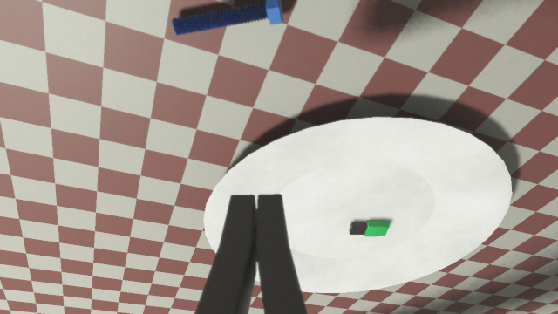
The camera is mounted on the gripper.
Input: Let me know the depth of the bolt at (x=229, y=17). Measure in centimetres.
Output: 17.4 centimetres.
Input: What's the depth of the plug at (x=369, y=228) in this frame? Measure in centimetres.
Output: 30.0 centimetres.
Input: What's the distance from my viewpoint to the plate at (x=373, y=180)? Measure in centimetres.
Output: 26.9 centimetres.
Input: From the viewpoint of this shot, is point (x=173, y=178) under 11 centimetres away?
Output: No.
Input: What is the depth value of point (x=14, y=55)? Measure in centimetres.
Output: 19.5 centimetres.
Input: Would point (x=319, y=113) be more than 40 centimetres from the camera in this shot?
Output: No.
Input: Estimate how far from the lens point (x=69, y=73) is. Measure in centimetres.
Output: 20.4 centimetres.
